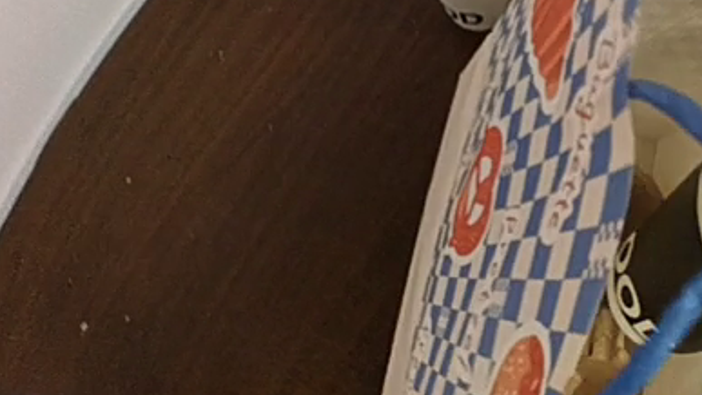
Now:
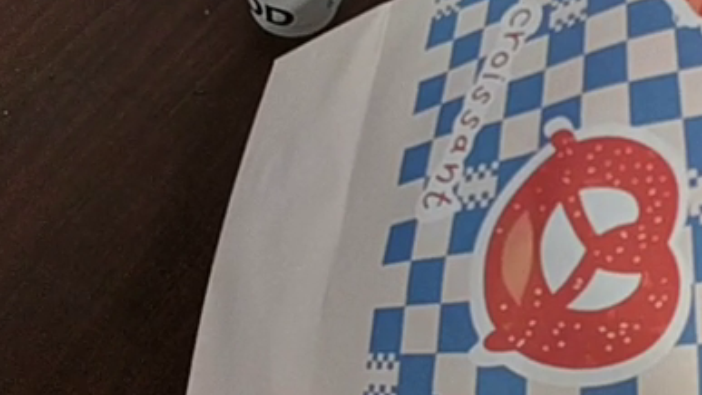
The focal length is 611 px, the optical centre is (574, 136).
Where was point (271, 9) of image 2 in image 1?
[464, 15]
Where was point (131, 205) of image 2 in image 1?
[379, 180]
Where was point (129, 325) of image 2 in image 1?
[386, 266]
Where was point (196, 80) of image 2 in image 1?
[416, 78]
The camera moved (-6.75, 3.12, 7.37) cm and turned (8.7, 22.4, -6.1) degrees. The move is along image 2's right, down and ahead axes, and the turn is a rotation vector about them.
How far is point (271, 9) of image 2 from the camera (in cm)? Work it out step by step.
Match in image 1: (464, 15)
Lens distortion: too large to triangulate
Estimated depth ≈ 33.4 cm
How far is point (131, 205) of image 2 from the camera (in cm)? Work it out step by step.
Match in image 1: (379, 180)
Lens distortion: too large to triangulate
Estimated depth ≈ 27.2 cm
